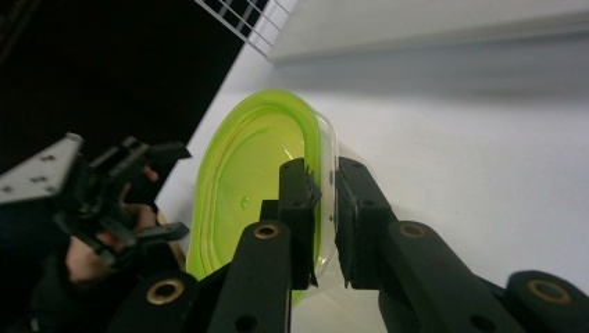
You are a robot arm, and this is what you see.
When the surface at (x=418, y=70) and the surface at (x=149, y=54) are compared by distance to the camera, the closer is the surface at (x=418, y=70).
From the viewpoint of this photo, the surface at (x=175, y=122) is 116 cm away.
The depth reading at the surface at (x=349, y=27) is 28 cm.
